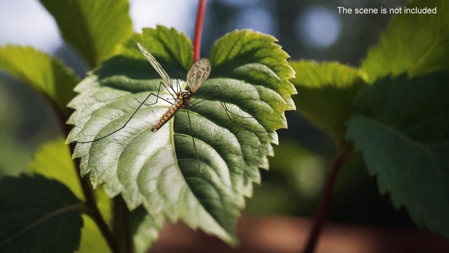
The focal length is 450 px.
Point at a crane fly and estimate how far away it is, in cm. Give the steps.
Pixel: (181, 96)
Opposite edges: (72, 142), (218, 88)
Apparent size = sqrt((218 - 72)**2 + (142 - 88)**2) = 156 px
Physical size ~ 5.0 cm
Depth = focal length * physical size / apparent size = 450 * 5.0 / 156 = 14.4 cm
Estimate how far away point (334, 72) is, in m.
0.173
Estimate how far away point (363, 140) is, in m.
0.163
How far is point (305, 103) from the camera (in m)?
0.180
